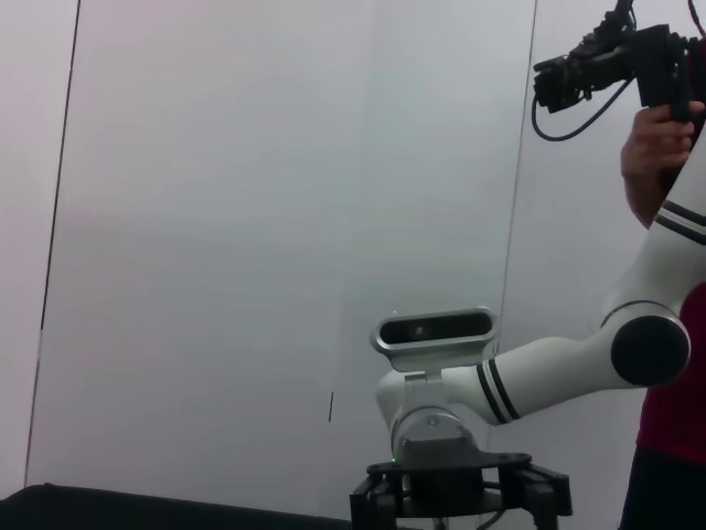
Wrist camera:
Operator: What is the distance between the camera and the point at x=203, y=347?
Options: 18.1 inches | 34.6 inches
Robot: 34.6 inches
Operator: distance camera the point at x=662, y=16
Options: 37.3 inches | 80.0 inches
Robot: 37.3 inches
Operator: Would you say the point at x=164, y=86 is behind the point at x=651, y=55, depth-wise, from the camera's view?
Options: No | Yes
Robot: Yes
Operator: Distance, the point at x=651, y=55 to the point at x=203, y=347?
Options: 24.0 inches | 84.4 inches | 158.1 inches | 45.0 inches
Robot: 24.0 inches
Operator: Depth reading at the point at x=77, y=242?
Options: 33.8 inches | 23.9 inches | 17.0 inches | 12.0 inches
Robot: 33.8 inches
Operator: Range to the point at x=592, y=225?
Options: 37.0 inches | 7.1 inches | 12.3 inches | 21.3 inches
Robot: 37.0 inches
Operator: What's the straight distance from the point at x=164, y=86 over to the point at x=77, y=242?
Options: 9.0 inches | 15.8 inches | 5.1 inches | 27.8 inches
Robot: 9.0 inches
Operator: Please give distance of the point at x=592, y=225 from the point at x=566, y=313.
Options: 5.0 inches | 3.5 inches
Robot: 5.0 inches
